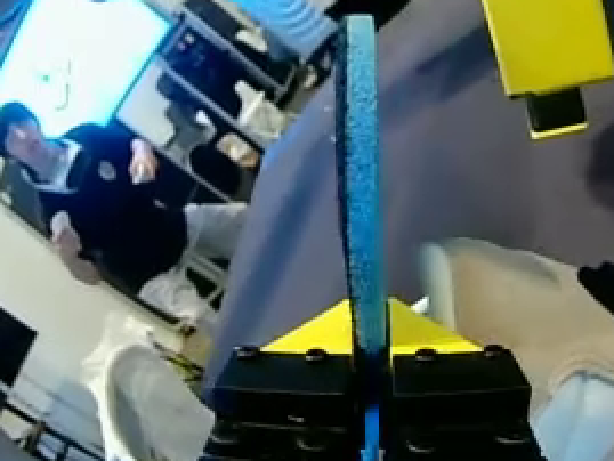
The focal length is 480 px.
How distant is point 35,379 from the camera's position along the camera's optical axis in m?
2.574

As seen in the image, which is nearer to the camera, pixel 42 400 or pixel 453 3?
pixel 453 3

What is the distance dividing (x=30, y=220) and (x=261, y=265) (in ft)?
9.592

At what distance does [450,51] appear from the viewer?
47.1 centimetres

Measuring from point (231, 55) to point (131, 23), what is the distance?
2.754 meters

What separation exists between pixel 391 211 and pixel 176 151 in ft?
11.532

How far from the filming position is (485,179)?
310 mm

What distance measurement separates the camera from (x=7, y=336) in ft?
7.321

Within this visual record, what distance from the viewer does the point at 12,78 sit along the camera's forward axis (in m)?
2.053

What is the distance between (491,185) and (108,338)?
8.889 feet

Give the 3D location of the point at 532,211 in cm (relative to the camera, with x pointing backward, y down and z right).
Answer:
(-25.4, -0.7, 12.8)

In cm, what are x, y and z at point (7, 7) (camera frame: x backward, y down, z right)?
(-42.8, -22.4, -35.2)

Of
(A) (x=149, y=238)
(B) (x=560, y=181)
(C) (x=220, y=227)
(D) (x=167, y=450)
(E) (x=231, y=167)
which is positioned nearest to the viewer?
(D) (x=167, y=450)

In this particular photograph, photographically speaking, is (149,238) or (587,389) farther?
(149,238)

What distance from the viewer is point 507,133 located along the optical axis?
311 mm

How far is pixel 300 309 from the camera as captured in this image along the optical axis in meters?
0.437

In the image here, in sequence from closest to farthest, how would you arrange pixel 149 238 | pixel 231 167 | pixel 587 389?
pixel 587 389 < pixel 149 238 < pixel 231 167

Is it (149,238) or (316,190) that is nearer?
(316,190)

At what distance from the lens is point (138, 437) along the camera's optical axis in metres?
0.140

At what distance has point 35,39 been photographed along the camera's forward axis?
1.914 metres

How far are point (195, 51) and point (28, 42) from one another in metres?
2.514

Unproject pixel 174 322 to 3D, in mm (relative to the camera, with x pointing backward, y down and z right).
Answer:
(-3436, 707, -977)

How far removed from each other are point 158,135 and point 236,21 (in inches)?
65.96
